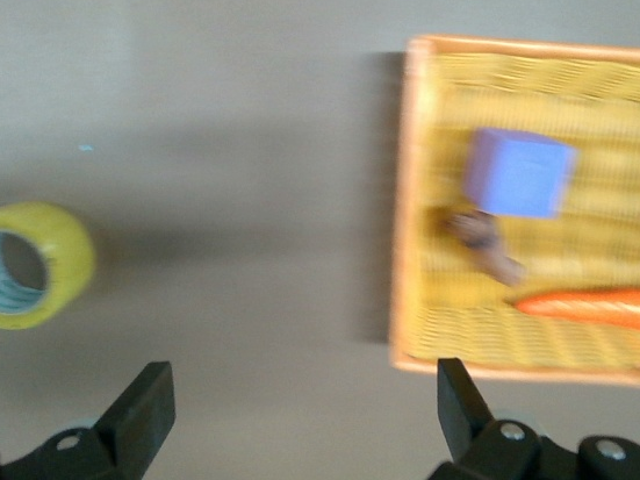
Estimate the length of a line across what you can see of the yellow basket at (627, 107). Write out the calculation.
Real span ≈ 28.2 cm
Opposite edges: (546, 379), (564, 45)
Span in the image = sqrt((564 - 546)^2 + (379 - 45)^2) = 334 px
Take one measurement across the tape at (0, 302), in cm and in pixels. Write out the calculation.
Real span ≈ 11.3 cm
Opposite edges: (29, 202), (29, 327)
Span in the image = 327 - 202 = 125 px
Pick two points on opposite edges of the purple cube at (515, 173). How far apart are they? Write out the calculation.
Real span ≈ 8.0 cm
Opposite edges: (468, 164), (566, 184)
Span in the image = sqrt((566 - 468)^2 + (184 - 164)^2) = 100 px
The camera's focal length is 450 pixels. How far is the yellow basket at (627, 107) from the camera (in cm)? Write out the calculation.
Distance = focal length * real span / span in the image = 450 * 28.2 / 334 = 38.0 cm
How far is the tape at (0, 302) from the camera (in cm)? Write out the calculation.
Distance = focal length * real span / span in the image = 450 * 11.3 / 125 = 40.7 cm
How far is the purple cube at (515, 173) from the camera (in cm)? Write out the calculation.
Distance = focal length * real span / span in the image = 450 * 8.0 / 100 = 36.0 cm
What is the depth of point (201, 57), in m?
0.398
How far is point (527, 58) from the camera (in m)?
0.337
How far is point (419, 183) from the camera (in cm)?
41.0
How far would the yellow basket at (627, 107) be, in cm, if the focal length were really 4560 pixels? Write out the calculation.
Distance = focal length * real span / span in the image = 4560 * 28.2 / 334 = 385.0 cm
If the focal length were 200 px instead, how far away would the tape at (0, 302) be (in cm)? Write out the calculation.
Distance = focal length * real span / span in the image = 200 * 11.3 / 125 = 18.1 cm
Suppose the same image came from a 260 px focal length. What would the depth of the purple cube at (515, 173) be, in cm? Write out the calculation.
Distance = focal length * real span / span in the image = 260 * 8.0 / 100 = 20.8 cm
